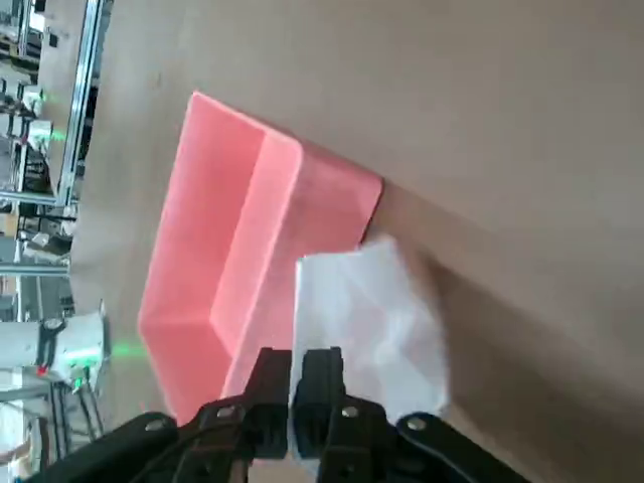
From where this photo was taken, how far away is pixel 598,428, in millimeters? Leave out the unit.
220
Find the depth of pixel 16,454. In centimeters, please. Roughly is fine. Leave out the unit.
170
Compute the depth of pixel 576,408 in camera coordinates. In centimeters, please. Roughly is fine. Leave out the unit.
23
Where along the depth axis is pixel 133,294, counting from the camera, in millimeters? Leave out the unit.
893
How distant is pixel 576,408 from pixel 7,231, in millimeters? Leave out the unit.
5623
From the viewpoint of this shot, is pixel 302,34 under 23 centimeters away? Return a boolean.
false
